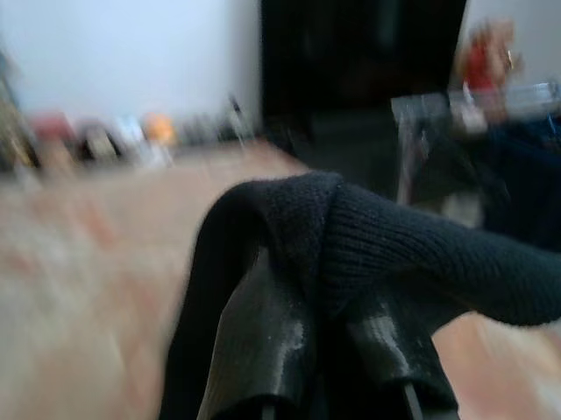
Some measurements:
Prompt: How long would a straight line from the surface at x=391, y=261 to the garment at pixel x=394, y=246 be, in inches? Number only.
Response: 0.1

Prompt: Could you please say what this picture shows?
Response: A gripper is holding a dark, ribbed piece of fabric above a blurry, light-coloured patterned surface.

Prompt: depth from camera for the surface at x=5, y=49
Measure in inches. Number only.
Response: 38.2

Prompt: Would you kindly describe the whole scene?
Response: In the foreground, dark gripper fingers hold a dark knitted fabric over a pale surface with pinkish-orange patches. The background is out of focus, with a row of small items along a light wall on the left and a large black panel near the top centre. On the right there is a rack-like frame with dark material by it and a red and tan object above.

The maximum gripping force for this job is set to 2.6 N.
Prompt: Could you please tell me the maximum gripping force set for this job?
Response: The maximum gripping force is set to 2.6 N.

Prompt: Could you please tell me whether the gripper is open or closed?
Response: The gripper appears to be closed on the dark fabric.

